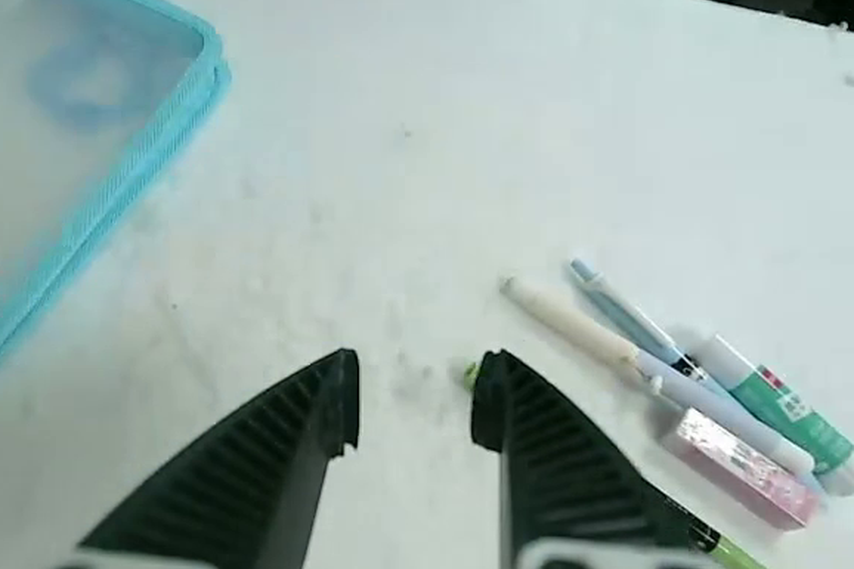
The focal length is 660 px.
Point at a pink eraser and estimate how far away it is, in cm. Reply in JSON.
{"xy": [770, 491], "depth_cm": 27.3}
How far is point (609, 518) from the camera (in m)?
0.087
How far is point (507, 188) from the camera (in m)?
0.346
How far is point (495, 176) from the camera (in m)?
0.349
